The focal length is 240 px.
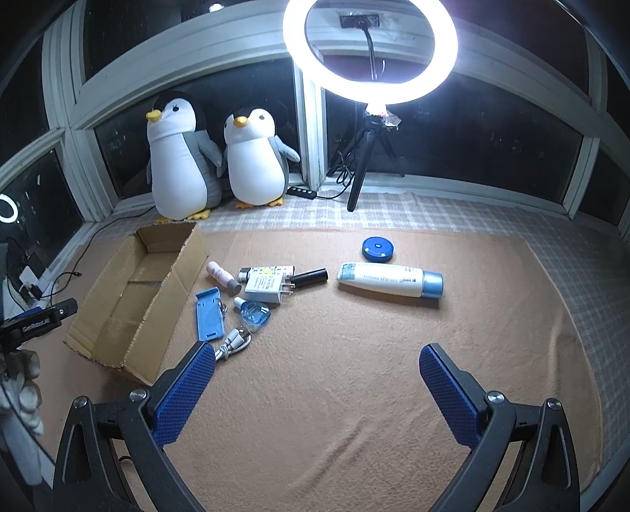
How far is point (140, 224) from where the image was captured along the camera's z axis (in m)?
0.509

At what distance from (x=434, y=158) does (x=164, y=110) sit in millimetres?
622

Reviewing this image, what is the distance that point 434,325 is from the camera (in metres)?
0.278

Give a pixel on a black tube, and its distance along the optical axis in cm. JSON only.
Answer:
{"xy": [311, 276], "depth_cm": 32.9}

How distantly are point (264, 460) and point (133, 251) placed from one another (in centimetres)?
41.9

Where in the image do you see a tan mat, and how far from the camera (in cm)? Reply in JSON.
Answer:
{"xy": [354, 394], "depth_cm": 22.8}

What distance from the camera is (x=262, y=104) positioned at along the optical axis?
17.04 inches

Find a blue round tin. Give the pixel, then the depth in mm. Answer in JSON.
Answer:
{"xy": [377, 249], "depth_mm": 361}

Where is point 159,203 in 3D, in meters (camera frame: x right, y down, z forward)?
(-0.359, -0.161, 0.456)

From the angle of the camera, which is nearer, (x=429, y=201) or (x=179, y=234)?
(x=179, y=234)

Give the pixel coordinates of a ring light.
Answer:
[370,51]

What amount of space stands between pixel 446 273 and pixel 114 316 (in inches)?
21.33

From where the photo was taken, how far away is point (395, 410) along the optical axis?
0.693 feet

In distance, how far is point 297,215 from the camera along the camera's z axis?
0.466m

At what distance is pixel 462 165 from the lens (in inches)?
19.72

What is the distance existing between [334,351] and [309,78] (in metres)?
0.466

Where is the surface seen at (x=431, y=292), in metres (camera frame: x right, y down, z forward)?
(0.147, 0.023, 0.287)

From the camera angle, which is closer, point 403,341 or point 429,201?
point 403,341

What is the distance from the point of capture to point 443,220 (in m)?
0.443

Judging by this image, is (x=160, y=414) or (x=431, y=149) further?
(x=431, y=149)

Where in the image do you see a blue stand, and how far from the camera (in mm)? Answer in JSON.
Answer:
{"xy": [209, 319], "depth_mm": 294}

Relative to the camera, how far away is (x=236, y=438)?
19.6 cm

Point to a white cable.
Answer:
(234,341)
